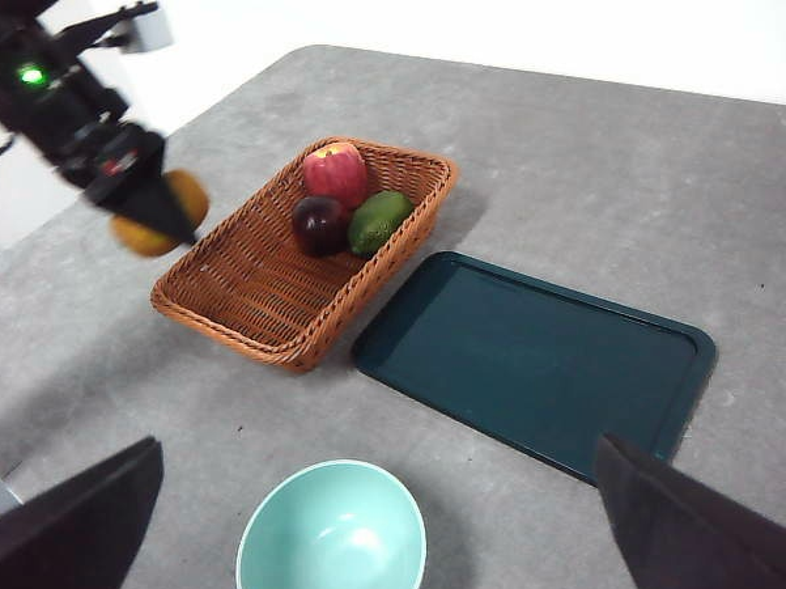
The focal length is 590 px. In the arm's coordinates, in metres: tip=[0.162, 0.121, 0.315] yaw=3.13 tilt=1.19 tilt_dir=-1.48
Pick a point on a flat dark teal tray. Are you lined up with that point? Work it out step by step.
Flat dark teal tray: pixel (535, 364)
Where the gripper would land if lowered straight down: below the picture
Error right in the picture ≈ 0.065 m
Error up in the picture ≈ 0.255 m
Picture right, in the arm's axes = (cos(yaw), sin(yaw)) = (cos(3.13), sin(3.13)) = (-1.000, 0.012)
Picture up, in the arm's axes = (-sin(yaw), cos(yaw)) = (-0.012, -1.000)
Move = error right · picture right + error up · picture up = 0.065 · (-1.000, 0.012) + 0.255 · (-0.012, -1.000) = (-0.068, -0.254) m
Goal = tip + move = (0.162, 0.121) + (-0.068, -0.254) = (0.094, -0.133) m
Distance to move = √((-0.068)² + (-0.254)²) = 0.263 m
Lined up (within 0.02 m)? 0.263 ≥ 0.02, so no
